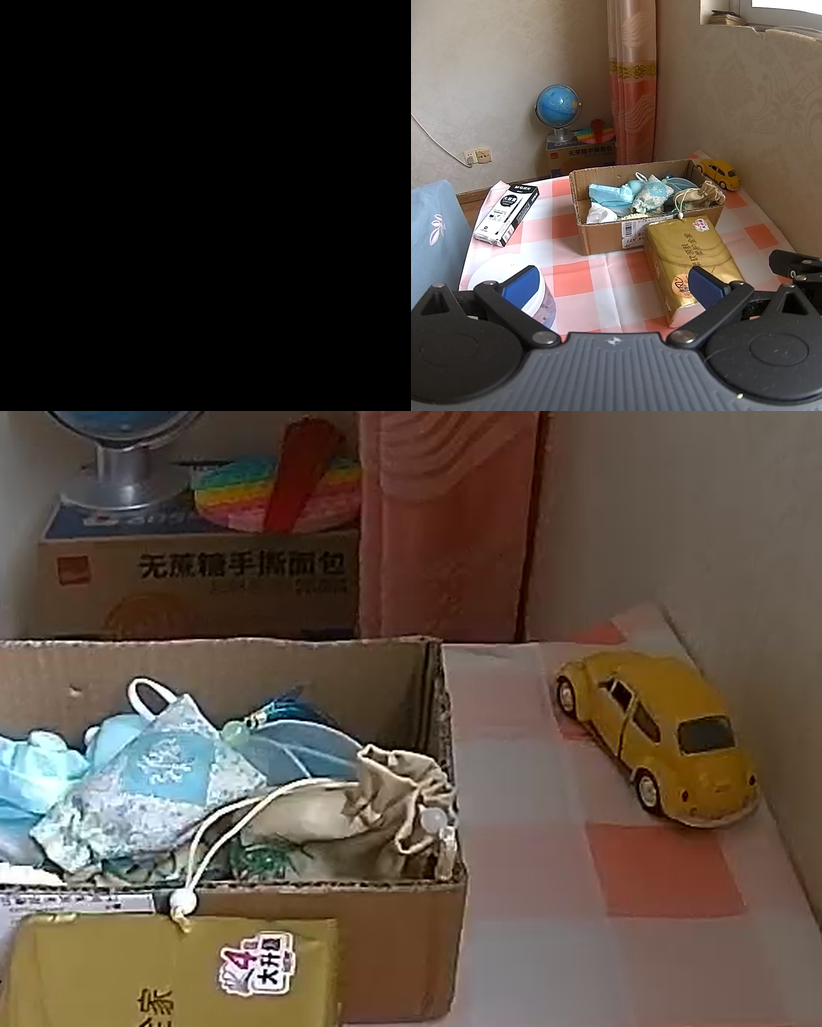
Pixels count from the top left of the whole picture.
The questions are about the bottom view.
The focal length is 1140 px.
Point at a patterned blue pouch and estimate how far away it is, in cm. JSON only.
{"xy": [142, 801], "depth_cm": 35.9}
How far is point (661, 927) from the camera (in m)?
0.41
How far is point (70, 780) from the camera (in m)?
0.38
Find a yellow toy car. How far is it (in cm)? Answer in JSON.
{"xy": [659, 734], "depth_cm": 45.4}
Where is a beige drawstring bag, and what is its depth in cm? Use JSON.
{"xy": [388, 808], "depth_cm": 33.1}
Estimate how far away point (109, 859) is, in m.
0.36
